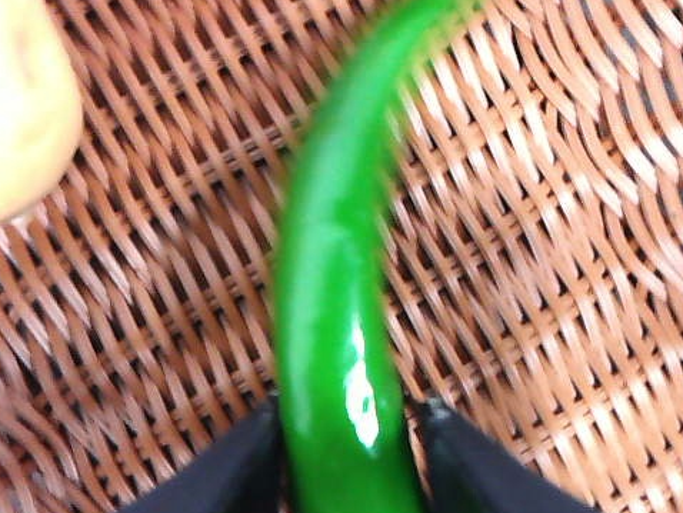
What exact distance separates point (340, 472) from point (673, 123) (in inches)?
3.58

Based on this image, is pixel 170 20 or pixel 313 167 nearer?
pixel 313 167

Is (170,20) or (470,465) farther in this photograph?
(170,20)

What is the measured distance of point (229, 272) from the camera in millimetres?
146

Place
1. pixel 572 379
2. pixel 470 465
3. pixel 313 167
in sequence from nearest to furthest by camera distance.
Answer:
pixel 470 465, pixel 313 167, pixel 572 379

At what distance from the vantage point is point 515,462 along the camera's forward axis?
0.098 meters

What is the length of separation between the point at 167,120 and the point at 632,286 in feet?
0.358

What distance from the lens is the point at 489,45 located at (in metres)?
0.144

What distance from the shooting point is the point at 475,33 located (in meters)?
0.143

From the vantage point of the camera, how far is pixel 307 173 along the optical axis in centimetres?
12.0

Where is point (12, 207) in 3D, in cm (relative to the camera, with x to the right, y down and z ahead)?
(-5.9, -0.9, 11.8)

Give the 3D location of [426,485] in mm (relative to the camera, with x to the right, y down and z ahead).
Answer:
(15, 41, 116)

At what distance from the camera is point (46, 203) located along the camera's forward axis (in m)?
0.144

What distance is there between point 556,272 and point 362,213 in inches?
2.03

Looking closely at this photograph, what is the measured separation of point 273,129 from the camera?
145 millimetres

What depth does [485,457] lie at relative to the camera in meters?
0.100

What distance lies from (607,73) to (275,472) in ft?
0.328

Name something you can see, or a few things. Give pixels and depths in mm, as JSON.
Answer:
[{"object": "basket", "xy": [600, 226], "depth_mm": 142}, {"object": "pepper", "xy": [343, 326], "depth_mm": 110}]
